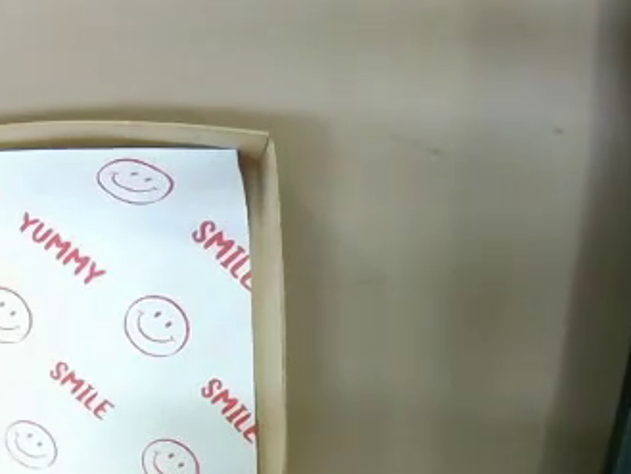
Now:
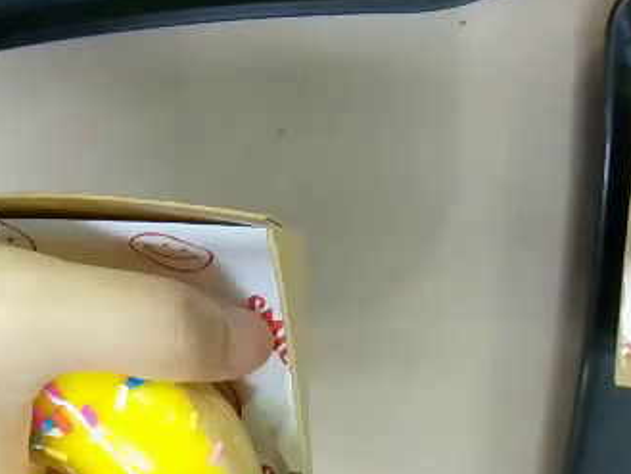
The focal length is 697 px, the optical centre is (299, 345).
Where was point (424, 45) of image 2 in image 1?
out of view
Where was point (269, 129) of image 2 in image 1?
out of view
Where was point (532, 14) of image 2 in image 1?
out of view
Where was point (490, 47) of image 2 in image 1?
out of view
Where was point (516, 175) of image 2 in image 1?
out of view
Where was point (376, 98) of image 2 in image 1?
out of view
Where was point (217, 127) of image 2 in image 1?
out of view
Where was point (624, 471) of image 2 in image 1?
out of view
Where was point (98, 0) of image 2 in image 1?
out of view
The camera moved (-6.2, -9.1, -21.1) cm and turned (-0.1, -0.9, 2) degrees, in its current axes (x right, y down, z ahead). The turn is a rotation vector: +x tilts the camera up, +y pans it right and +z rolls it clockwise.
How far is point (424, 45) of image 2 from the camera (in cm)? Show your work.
In image 1: out of view, so can't triangulate
Depth by eye ~ 29.8 cm
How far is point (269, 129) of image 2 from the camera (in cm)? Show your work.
In image 1: out of view, so can't triangulate
Depth by eye ~ 32.2 cm
